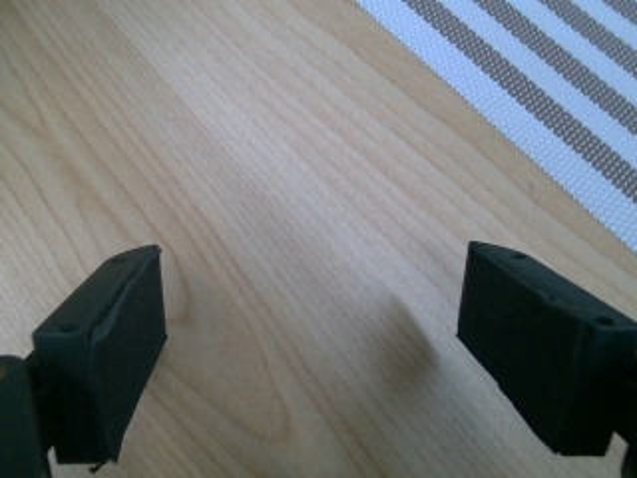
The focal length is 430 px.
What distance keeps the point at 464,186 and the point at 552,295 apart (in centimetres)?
6.6

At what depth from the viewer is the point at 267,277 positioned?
0.113 m

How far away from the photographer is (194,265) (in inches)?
4.33

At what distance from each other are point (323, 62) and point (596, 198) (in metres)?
0.096

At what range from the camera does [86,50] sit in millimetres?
126

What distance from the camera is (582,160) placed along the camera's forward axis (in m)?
0.147

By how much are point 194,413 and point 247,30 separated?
11.7 cm

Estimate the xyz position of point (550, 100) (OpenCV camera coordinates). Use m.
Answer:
(0.078, -0.047, 0.154)

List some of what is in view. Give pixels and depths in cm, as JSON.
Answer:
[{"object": "placemat", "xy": [576, 102], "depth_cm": 15.6}]

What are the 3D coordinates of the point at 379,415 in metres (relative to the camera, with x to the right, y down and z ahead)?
(0.014, 0.043, 0.107)

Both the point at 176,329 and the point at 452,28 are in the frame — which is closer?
the point at 176,329

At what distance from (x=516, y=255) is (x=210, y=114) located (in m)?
0.090

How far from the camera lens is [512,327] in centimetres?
8.2

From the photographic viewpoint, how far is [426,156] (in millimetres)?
136

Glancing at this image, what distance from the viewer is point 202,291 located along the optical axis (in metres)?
0.108

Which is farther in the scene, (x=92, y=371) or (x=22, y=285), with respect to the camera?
(x=22, y=285)

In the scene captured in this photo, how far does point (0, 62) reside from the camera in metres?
0.119
